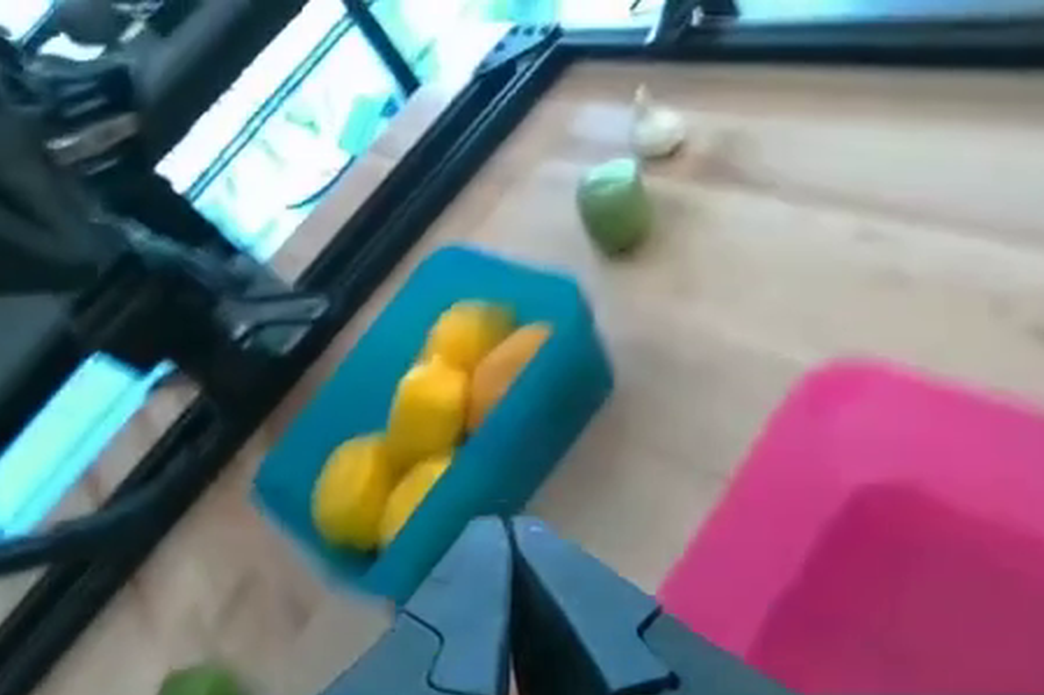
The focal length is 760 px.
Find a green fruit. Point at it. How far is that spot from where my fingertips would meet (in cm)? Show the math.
Where the fingertips would meet: at (521, 548), depth ≈ 10.9 cm
Green fruit: at (615, 210), depth ≈ 42.9 cm
Ahead = object depth − fingertip depth = 42.9 − 10.9 = 32.0 cm
Right of the fingertips ≈ 8.4 cm
Down from the fingertips ≈ -13.8 cm
Distance = √(ahead² + right² + down²) = √(32.0² + 8.4² + (-13.8)²) = 35.8 cm
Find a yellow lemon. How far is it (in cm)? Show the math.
Position in the image: (424, 475)
Opposite edges: (380, 531), (437, 455)
Span in pixels = √((437 − 380)² + (531 − 455)²) = 95 px
Real span ≈ 4.8 cm
Distance from the camera = focal length × real span ÷ span in pixels = 760 × 4.8 ÷ 95 = 38.4 cm
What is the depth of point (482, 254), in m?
0.421
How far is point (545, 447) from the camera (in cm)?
38.2
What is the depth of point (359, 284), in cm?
57.6
